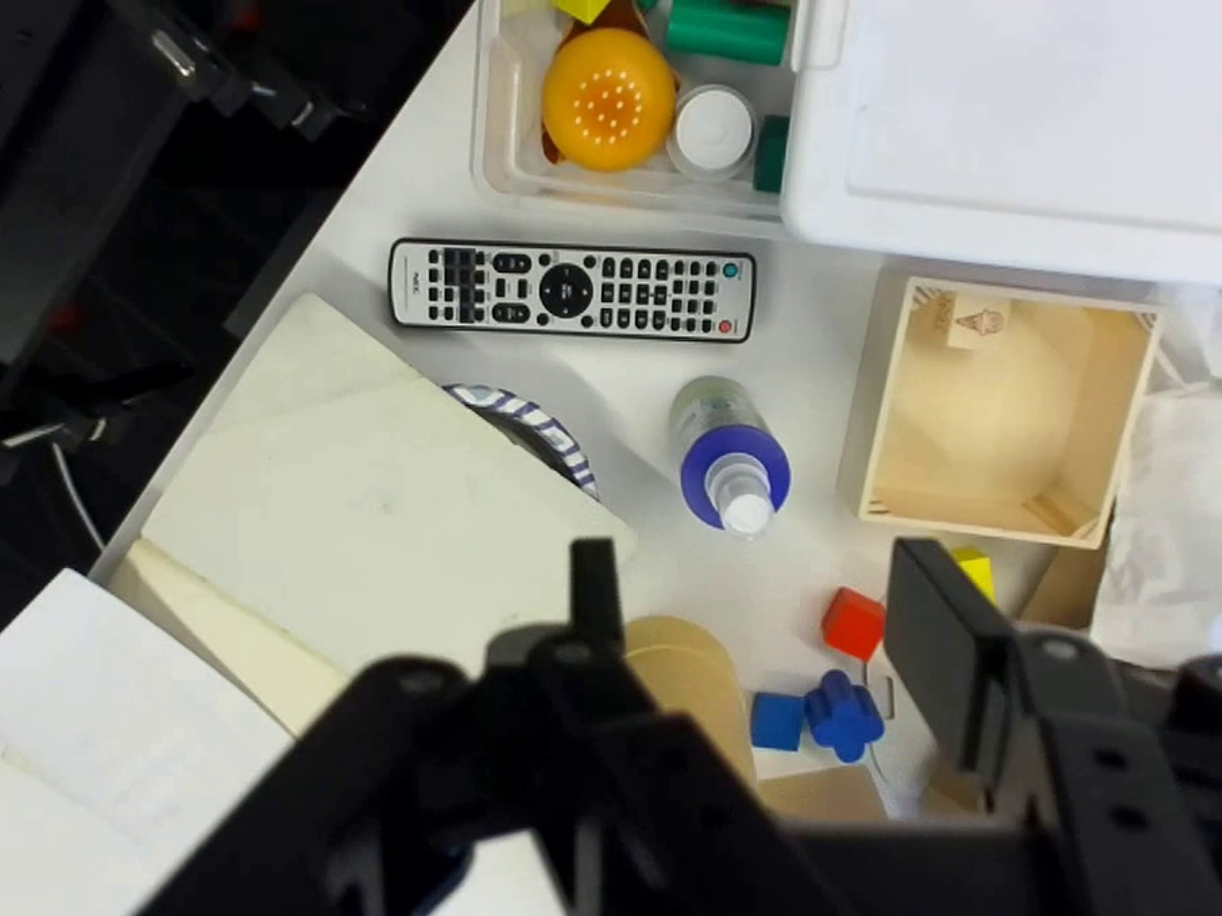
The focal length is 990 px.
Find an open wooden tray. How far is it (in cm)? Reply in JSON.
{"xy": [1002, 406], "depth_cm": 58.6}
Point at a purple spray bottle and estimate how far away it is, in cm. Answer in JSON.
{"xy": [735, 459], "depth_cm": 45.6}
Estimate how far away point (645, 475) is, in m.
0.605
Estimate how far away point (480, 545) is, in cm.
57.7
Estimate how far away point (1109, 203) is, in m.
0.448
